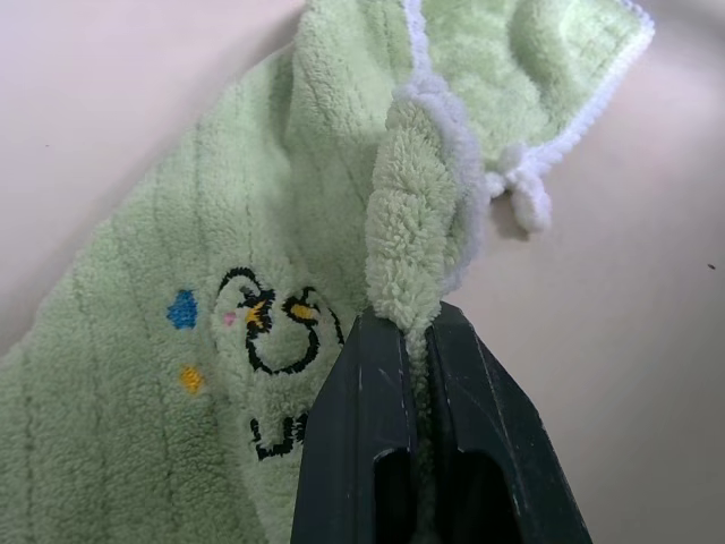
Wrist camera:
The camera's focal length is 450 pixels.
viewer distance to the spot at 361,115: 0.132 metres
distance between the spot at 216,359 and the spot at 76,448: 0.034 metres
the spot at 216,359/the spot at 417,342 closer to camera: the spot at 417,342
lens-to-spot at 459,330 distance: 0.074 metres
